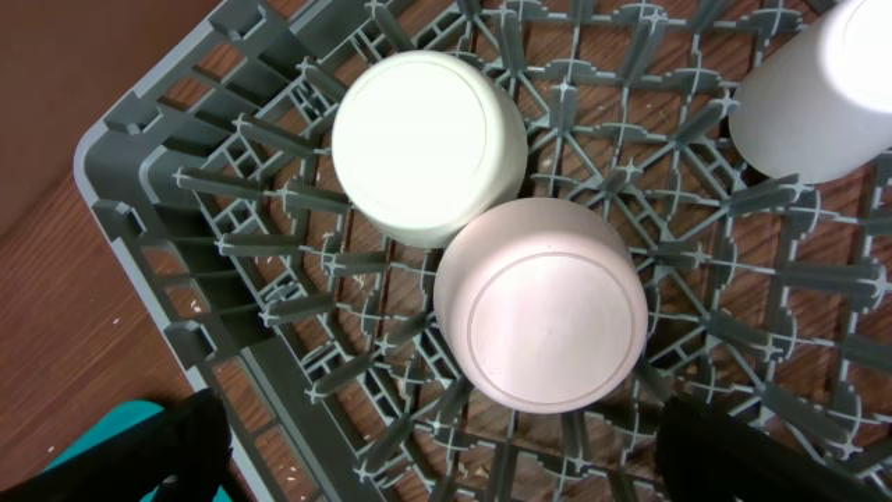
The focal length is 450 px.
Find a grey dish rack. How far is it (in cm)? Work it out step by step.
Pixel: (205, 176)
Edge pixels: (114, 250), (871, 250)
Apparent span = 871 − 114 = 757 px
Actual span ≈ 45.9 cm
Depth = focal length × actual span / apparent span = 450 × 45.9 / 757 = 27.3 cm
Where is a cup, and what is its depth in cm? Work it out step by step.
Pixel: (540, 306)
Edge pixels: (494, 208), (590, 401)
Apparent span = √((590 − 494)² + (401 − 208)²) = 216 px
Actual span ≈ 10.9 cm
Depth = focal length × actual span / apparent span = 450 × 10.9 / 216 = 22.7 cm
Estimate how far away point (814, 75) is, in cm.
19.3
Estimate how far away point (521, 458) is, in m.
0.317
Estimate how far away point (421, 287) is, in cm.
33.2
